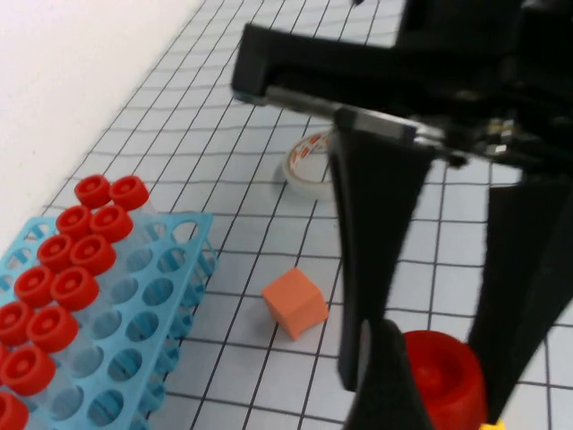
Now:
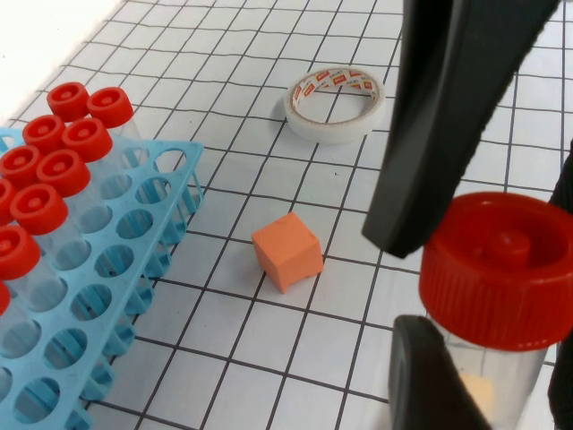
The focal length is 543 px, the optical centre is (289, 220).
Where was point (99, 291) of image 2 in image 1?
[131, 354]
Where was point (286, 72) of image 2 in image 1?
[284, 137]
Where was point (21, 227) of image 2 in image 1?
[60, 306]
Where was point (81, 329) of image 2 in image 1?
[117, 389]
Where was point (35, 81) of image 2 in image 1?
[63, 169]
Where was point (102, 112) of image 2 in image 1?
[122, 198]
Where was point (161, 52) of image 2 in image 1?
[172, 132]
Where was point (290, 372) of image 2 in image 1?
[306, 413]
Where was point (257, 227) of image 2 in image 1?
[266, 283]
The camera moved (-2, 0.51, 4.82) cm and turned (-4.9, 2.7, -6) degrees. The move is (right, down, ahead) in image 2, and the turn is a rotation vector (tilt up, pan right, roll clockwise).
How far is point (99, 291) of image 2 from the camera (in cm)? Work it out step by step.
Match in image 1: (131, 354)
Lens distortion: small
With the camera's turn undone = (131, 354) rotated by (4.9, -2.7, 6) degrees = (95, 289)
Parallax in x = 95 - 99 = -4 px, too small to triangulate
Estimated depth ~ 35.5 cm
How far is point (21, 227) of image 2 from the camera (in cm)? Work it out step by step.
Match in image 1: (60, 306)
Lens distortion: small
With the camera's turn undone = (60, 306) rotated by (4.9, -2.7, 6) degrees = (26, 234)
Parallax in y = 234 - 227 = 7 px, too small to triangulate
Estimated depth ~ 31.4 cm
